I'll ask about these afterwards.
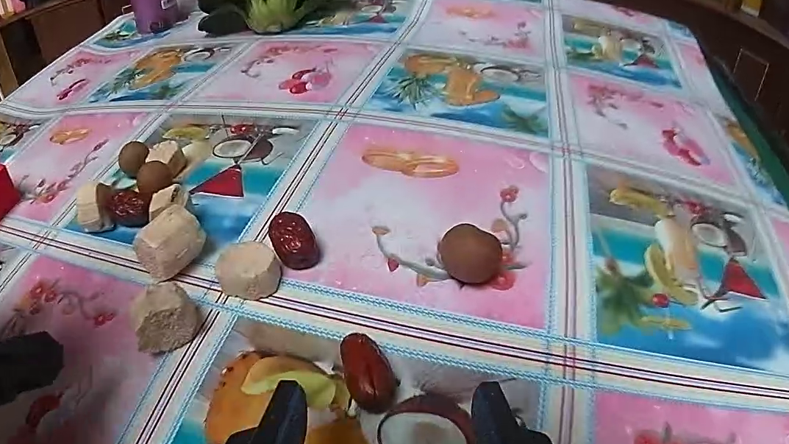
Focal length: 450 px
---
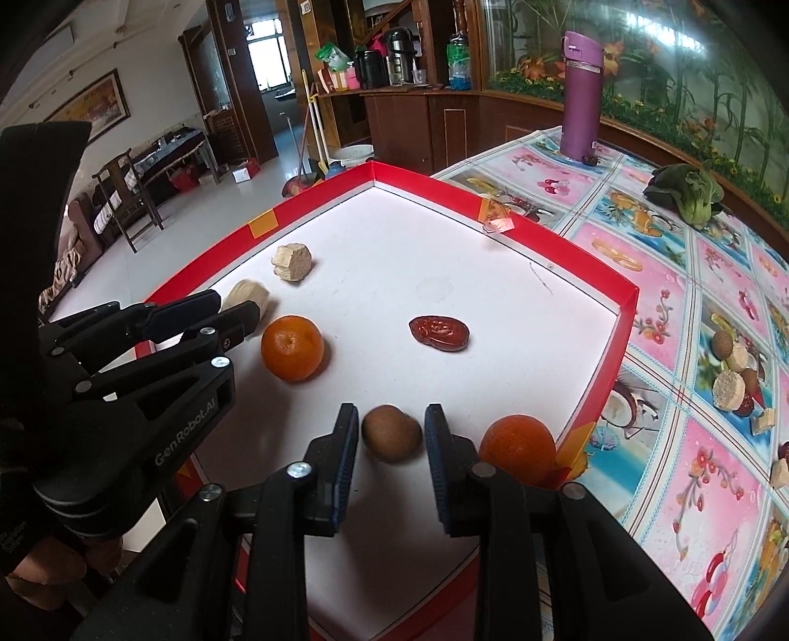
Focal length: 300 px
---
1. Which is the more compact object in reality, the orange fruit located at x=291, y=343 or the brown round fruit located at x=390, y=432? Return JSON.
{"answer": "brown round fruit"}
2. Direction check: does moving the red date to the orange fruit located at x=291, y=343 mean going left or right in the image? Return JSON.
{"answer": "left"}
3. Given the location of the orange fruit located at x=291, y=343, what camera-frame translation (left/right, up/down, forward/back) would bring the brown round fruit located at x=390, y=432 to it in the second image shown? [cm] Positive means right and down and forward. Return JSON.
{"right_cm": -4.7, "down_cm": -3.4, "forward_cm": 2.6}
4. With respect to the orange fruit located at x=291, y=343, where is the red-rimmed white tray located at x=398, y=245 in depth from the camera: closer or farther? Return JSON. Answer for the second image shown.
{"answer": "farther"}
